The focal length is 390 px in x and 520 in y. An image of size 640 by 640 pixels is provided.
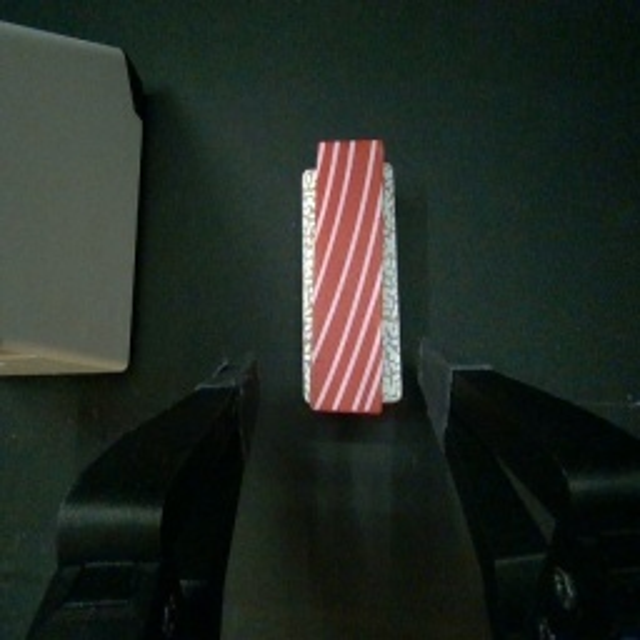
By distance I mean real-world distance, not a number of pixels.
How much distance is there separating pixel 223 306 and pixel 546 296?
0.422 feet

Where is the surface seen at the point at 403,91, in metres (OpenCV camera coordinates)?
(0.035, -0.073, 0.169)

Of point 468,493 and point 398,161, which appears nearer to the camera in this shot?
point 468,493

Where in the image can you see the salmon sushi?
[348, 271]

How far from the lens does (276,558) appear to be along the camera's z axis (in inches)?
5.92

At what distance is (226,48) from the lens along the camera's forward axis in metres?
0.185

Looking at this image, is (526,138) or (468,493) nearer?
(468,493)

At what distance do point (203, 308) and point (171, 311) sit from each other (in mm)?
15

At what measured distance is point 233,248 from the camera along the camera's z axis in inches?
6.69

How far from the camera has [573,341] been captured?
145 millimetres

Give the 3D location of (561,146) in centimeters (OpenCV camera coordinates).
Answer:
(9.6, -5.1, 15.5)

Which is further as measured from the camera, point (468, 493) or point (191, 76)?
point (191, 76)

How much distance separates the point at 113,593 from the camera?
0.067 m

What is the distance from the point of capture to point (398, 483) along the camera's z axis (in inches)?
5.80

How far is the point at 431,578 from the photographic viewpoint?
14.1 cm

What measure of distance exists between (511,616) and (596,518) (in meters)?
0.039

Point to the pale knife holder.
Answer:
(66, 226)

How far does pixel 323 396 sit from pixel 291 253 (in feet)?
0.186

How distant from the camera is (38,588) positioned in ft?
0.531
